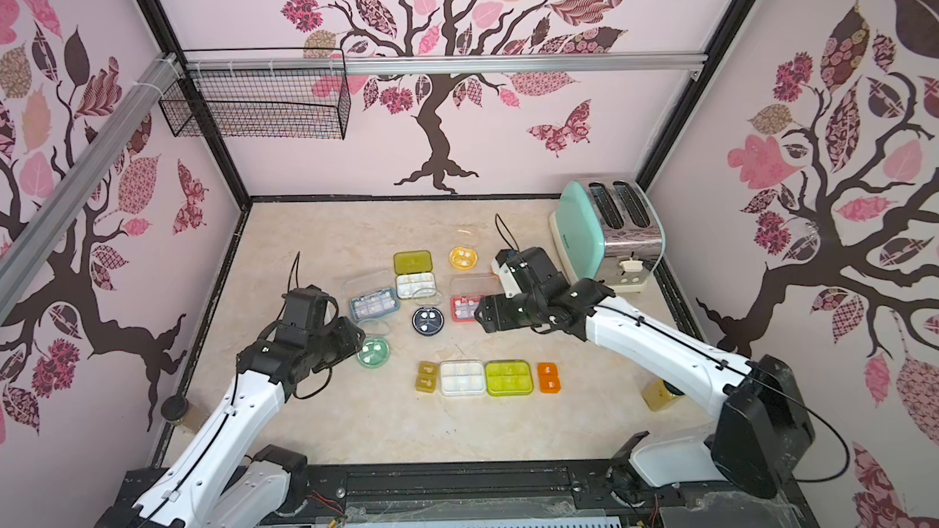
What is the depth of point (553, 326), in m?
0.616
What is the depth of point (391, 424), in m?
0.834
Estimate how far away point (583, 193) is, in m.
0.991
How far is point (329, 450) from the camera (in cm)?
80.0
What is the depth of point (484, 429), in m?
0.828
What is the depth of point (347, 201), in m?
1.224
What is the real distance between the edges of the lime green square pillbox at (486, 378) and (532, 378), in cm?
10.0
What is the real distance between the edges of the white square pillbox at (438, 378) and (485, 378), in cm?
9.9
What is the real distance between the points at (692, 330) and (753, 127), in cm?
48.4
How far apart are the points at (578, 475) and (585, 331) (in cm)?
36.3
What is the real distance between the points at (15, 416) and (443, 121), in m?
0.985
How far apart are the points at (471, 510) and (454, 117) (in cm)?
87.8
